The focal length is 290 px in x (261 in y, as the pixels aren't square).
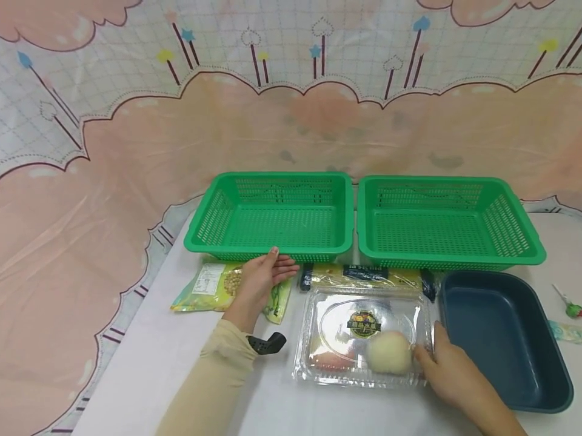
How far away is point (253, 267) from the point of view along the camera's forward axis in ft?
1.816

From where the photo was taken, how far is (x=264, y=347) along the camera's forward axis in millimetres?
470

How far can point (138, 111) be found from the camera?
1.860 ft

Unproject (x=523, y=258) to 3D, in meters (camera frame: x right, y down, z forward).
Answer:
(0.444, 0.086, 0.507)

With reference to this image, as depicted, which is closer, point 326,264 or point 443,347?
point 443,347

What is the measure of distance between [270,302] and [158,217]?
356 mm

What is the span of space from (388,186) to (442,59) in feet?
1.082

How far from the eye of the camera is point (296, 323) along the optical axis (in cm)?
57.0

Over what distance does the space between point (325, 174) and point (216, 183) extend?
27.0 centimetres

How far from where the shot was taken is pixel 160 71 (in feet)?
1.683

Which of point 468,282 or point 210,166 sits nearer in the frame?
point 468,282

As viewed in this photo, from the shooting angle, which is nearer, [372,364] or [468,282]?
[372,364]

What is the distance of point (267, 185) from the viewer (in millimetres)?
777

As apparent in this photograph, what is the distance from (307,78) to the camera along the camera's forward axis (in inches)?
20.39

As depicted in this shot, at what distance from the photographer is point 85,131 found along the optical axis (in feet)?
1.729

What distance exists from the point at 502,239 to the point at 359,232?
321 mm

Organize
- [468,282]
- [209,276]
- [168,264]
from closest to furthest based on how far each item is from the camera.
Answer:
1. [468,282]
2. [209,276]
3. [168,264]

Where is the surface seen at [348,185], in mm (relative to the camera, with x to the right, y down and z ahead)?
(138, -87, 686)

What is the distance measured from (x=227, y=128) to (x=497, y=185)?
62.3 cm

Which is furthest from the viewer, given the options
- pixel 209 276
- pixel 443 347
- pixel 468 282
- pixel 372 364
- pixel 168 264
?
pixel 168 264

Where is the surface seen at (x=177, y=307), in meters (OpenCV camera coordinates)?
(-0.224, 0.197, 0.609)

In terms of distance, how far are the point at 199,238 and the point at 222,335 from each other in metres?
0.268

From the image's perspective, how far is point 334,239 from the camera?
69.7cm
